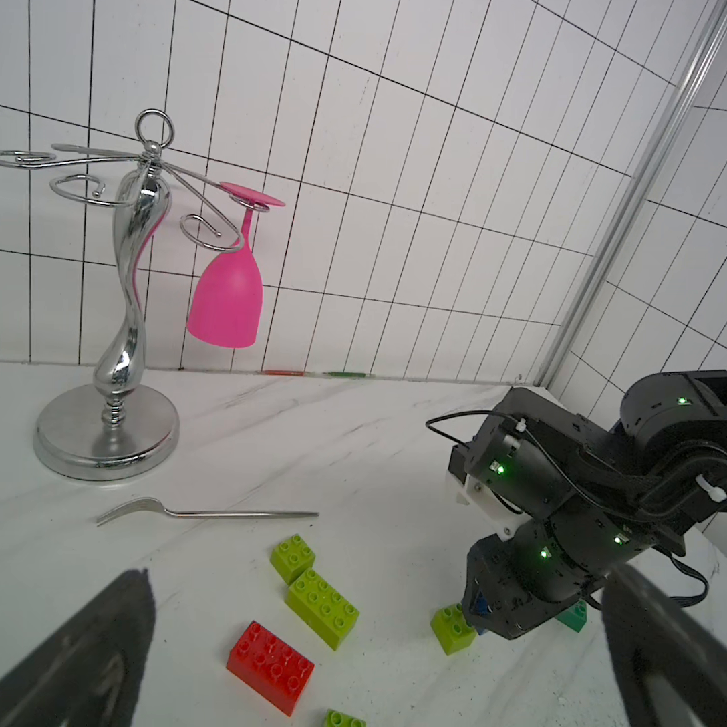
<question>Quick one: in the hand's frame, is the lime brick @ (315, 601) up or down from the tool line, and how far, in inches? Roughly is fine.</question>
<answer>down by 12</answer>
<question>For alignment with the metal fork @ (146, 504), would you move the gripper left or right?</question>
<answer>left</answer>
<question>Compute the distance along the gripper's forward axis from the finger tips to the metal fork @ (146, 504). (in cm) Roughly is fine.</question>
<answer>27</answer>
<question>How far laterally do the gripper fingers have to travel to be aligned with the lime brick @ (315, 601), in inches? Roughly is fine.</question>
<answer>left by 2</answer>
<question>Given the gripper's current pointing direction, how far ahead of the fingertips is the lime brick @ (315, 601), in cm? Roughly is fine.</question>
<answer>20</answer>
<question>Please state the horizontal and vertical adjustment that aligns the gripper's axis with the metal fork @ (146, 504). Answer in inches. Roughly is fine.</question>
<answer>left by 9, down by 10</answer>
